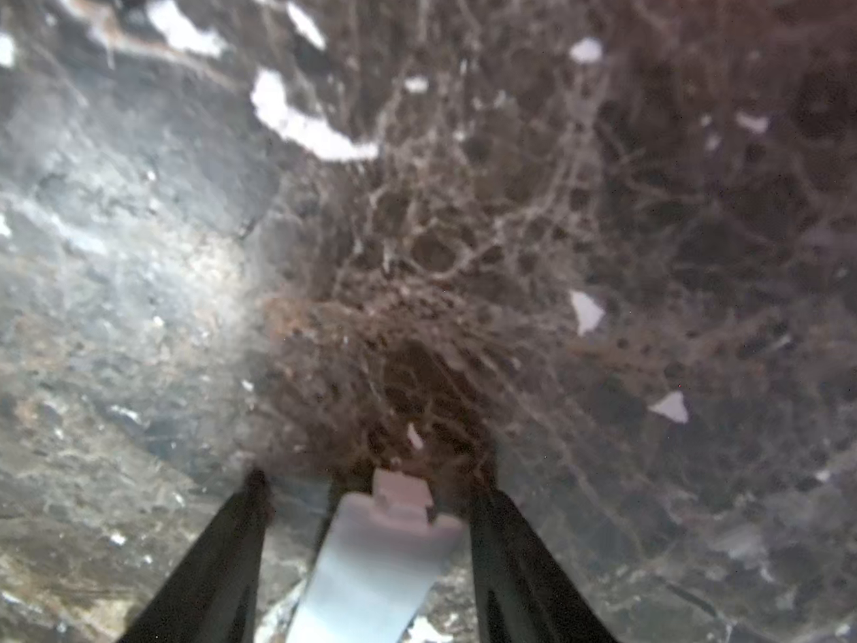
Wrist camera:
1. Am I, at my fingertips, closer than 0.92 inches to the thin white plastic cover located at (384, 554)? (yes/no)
yes
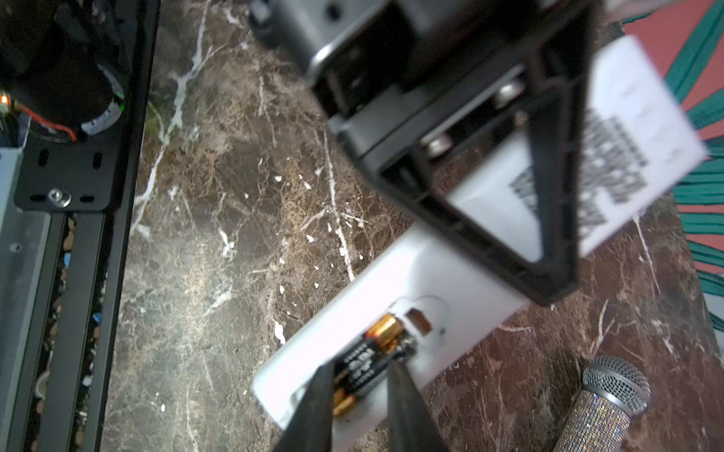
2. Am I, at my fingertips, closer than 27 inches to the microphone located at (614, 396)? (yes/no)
yes
